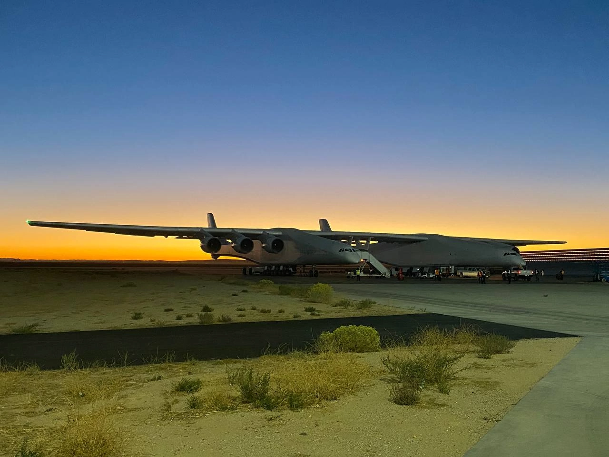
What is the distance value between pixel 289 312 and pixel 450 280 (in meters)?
28.1

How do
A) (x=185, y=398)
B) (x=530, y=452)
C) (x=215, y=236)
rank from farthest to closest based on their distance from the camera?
(x=215, y=236) → (x=185, y=398) → (x=530, y=452)

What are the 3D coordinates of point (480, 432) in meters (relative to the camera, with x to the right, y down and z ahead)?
(1.67, 1.94, 4.99)

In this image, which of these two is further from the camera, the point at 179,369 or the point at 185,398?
the point at 179,369

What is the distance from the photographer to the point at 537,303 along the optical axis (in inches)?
798

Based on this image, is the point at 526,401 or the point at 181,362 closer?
the point at 526,401

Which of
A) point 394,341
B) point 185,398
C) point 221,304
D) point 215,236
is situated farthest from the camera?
point 215,236

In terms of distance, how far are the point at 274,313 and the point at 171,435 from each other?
13.1 metres

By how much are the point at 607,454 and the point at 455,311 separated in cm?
1373

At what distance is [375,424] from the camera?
5.32 meters

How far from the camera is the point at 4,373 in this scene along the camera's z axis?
25.2 ft

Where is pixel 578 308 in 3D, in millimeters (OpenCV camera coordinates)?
(9695, 2817, 18531)

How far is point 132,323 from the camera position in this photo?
15.3 metres

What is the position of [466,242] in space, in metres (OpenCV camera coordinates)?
(13.84, 1.20, 44.94)

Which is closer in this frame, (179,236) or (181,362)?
(181,362)

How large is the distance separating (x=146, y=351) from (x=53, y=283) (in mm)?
25614

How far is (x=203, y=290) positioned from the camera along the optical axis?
2953cm

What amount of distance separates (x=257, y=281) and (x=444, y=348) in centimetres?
3157

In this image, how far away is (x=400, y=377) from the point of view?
695 cm

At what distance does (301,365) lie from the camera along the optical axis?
7.44 m

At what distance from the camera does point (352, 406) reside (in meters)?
6.02

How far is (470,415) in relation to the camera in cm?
556

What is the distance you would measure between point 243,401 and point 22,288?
26.8m
